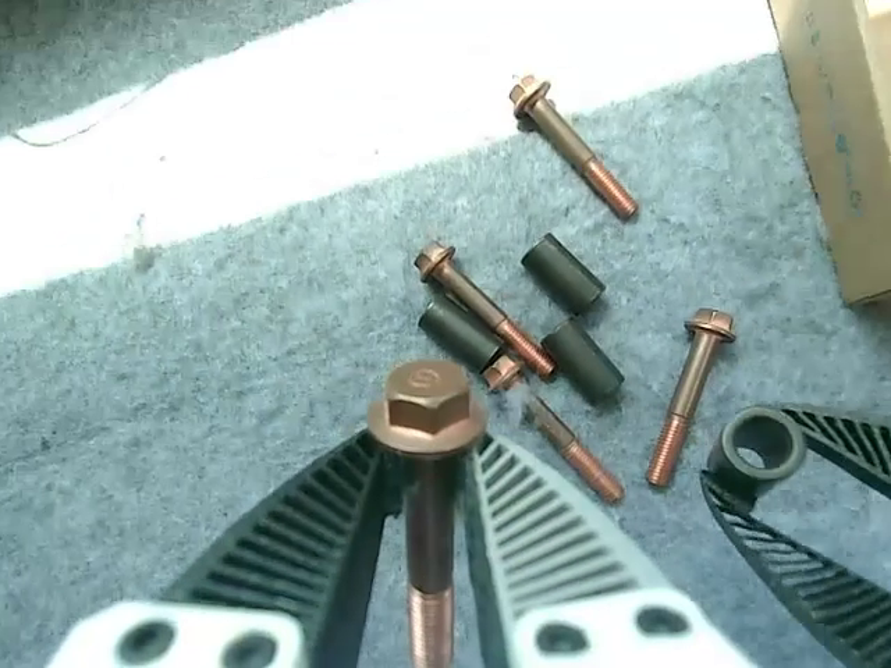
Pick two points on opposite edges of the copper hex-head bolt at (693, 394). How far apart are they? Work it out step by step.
True size: about 6.8 cm
Edge pixels: (673, 473), (715, 310)
Size in pixels = sqrt((715 - 673)^2 + (473 - 310)^2) = 168 px
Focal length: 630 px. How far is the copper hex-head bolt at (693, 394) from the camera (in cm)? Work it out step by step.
Depth = focal length * true size / size in pixels = 630 * 6.8 / 168 = 25.5 cm
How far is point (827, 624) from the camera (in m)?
0.138
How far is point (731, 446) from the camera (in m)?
0.149
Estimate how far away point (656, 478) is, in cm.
25.3
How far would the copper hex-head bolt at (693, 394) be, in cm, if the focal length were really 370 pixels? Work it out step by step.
Depth = focal length * true size / size in pixels = 370 * 6.8 / 168 = 15.0 cm
